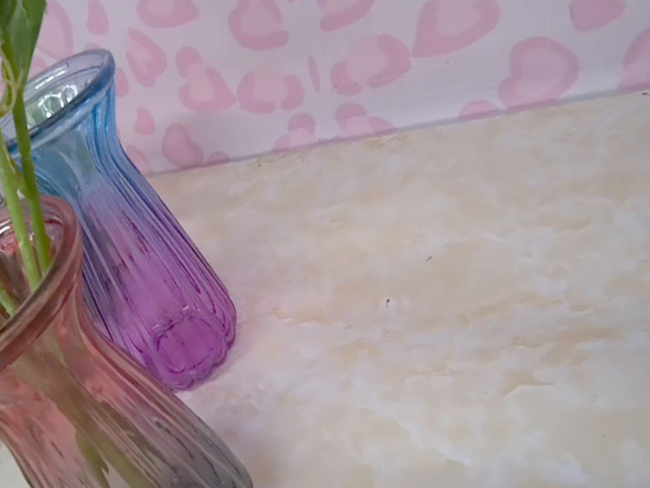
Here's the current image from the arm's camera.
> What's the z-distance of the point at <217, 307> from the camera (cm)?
40.4 cm
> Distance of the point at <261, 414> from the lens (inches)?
14.4 in
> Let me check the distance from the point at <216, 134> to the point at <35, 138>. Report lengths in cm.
41.3 cm
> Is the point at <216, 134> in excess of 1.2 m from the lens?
no
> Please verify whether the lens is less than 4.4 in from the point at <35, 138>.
no
